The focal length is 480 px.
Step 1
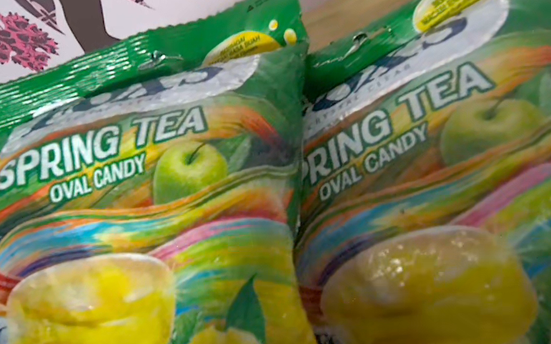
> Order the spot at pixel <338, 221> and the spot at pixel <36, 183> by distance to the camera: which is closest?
the spot at pixel <338, 221>
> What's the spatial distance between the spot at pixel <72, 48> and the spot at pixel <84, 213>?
0.440 metres
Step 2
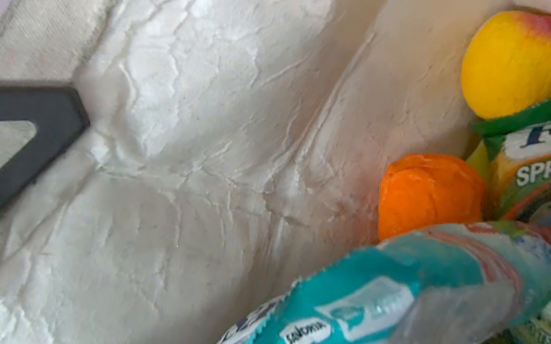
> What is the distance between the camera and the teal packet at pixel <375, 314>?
0.135 metres
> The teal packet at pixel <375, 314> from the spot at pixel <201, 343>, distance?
0.107 metres
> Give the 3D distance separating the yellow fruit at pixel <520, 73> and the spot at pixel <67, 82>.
0.226 metres
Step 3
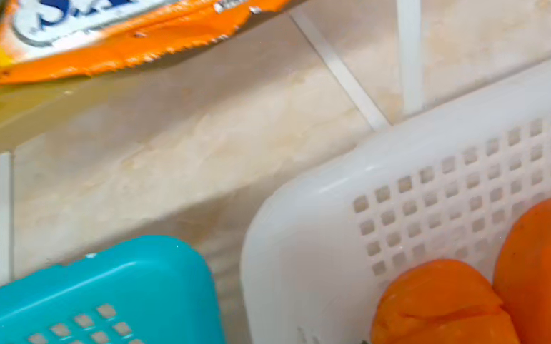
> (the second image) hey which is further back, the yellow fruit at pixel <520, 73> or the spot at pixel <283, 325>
the yellow fruit at pixel <520, 73>
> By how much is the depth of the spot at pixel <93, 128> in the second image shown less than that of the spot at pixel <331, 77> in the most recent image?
0.200 metres
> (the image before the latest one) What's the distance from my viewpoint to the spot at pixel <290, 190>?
0.244 metres
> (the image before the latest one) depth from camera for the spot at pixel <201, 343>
0.217 metres
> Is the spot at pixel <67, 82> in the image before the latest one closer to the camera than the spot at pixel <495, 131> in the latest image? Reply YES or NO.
YES
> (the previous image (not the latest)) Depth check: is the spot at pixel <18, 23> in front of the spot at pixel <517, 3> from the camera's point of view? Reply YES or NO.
YES
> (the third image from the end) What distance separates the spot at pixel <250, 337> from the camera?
0.112 metres
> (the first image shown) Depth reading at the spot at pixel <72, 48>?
0.528 metres
